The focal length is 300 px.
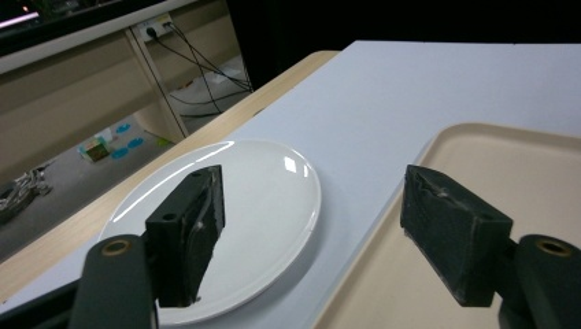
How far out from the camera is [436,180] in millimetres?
85

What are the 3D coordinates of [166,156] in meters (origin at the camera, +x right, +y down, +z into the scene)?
(-0.194, -0.012, 0.465)

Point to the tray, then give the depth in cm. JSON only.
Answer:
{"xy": [521, 165], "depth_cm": 24.6}

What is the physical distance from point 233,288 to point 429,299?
130mm

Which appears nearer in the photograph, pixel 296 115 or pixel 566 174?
pixel 566 174

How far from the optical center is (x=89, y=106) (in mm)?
1307

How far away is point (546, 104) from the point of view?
1.003ft

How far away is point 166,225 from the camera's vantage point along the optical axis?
0.068 metres

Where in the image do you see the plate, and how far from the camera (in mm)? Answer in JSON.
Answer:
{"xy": [267, 206], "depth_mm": 271}

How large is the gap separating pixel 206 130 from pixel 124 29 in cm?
113.9

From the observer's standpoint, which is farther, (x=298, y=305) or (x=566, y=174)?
(x=566, y=174)

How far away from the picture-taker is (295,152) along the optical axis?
1.000ft

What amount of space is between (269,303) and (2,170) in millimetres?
1471

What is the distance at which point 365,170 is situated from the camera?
0.284m

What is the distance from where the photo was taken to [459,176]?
25.1 centimetres

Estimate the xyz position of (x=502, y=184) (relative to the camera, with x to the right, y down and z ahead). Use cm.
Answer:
(16.9, 1.6, 23.5)

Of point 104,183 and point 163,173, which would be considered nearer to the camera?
point 163,173

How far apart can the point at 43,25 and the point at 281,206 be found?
0.903m

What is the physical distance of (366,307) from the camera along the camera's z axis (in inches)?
7.22
